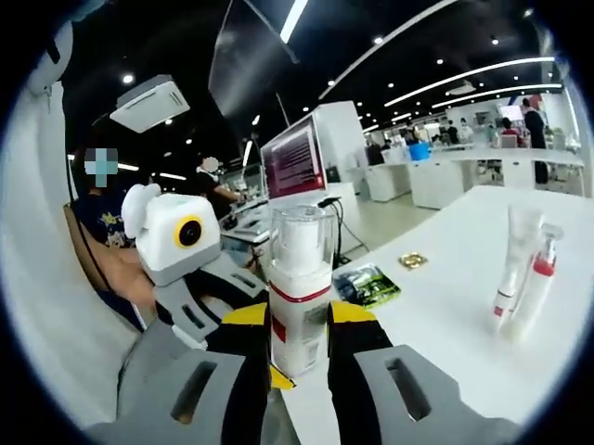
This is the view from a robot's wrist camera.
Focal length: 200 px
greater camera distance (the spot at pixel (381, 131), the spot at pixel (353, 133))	The spot at pixel (381, 131)
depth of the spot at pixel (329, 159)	4.50 m
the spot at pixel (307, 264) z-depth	0.09 m
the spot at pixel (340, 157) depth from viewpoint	4.21 m
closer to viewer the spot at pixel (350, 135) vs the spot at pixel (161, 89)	The spot at pixel (161, 89)
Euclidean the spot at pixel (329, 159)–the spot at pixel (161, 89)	3.80 m
